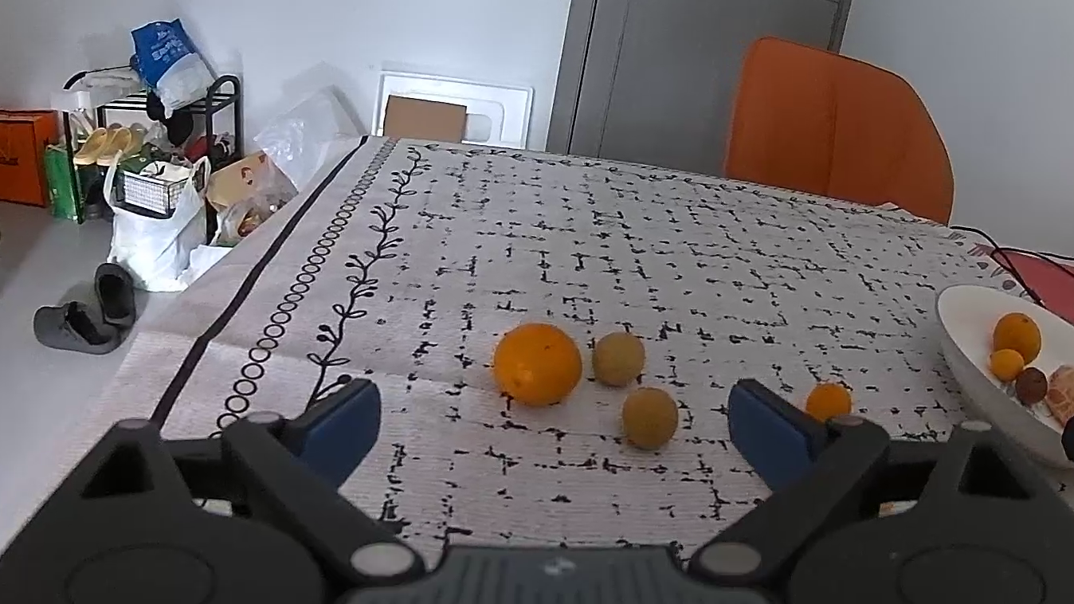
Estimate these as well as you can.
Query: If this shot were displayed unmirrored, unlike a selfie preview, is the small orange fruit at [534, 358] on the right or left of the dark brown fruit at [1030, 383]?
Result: Left
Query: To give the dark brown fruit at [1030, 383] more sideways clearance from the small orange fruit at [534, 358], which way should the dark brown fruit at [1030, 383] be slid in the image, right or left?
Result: Right
